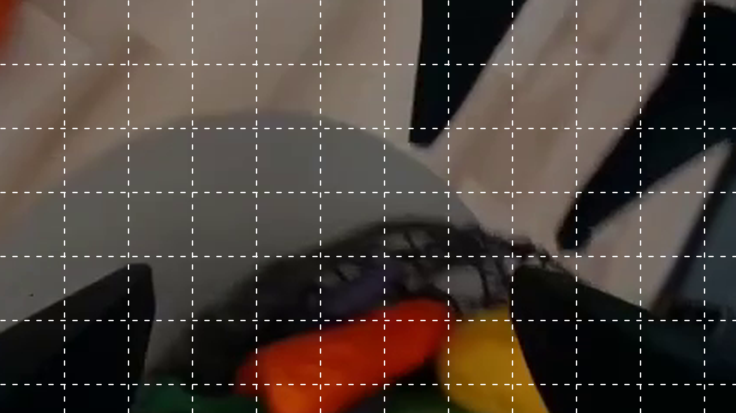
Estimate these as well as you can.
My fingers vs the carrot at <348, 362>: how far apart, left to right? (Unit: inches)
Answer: 0.6 inches to the right
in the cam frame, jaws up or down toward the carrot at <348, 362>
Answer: down
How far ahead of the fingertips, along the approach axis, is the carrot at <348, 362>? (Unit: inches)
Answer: 4.7 inches
